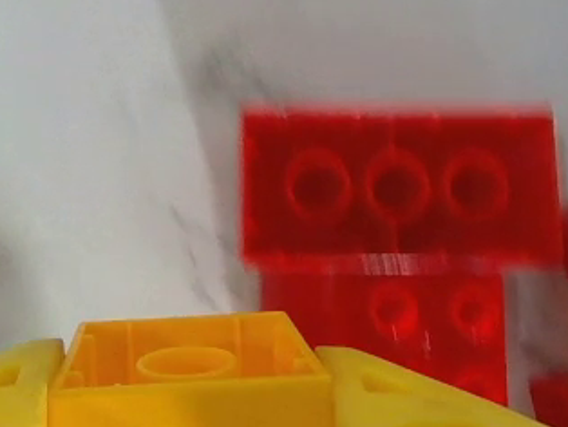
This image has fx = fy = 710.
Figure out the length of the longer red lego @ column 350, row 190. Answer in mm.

Roughly 64 millimetres at its longest.

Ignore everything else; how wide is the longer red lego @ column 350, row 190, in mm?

I'd estimate 32 millimetres.

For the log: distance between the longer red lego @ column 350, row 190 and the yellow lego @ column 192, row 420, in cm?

Around 7.8 centimetres, point to point.

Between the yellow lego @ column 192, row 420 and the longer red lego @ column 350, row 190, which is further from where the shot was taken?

The longer red lego is more distant.

